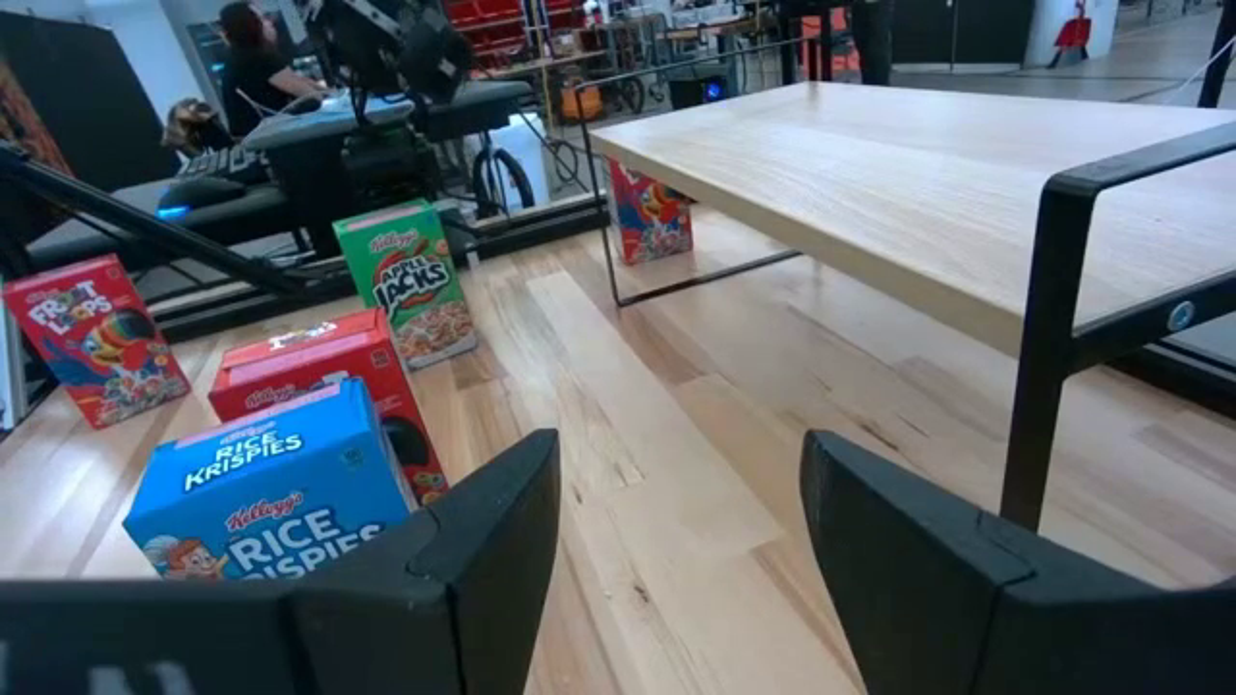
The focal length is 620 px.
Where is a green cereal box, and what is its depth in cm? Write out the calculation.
Location: (393, 240)
Edges: (382, 211), (432, 361)
Size in the image = sqrt((432 - 382)**2 + (361 - 211)**2) = 158 px
Physical size ~ 12.1 cm
Depth = focal length * physical size / size in the image = 620 * 12.1 / 158 = 47.5 cm
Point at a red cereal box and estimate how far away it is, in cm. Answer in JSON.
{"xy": [649, 213], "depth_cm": 61.9}
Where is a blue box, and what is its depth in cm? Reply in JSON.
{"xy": [273, 491], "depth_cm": 20.4}
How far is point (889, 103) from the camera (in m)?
0.39
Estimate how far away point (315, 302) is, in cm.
74.5
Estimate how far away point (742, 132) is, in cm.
38.2
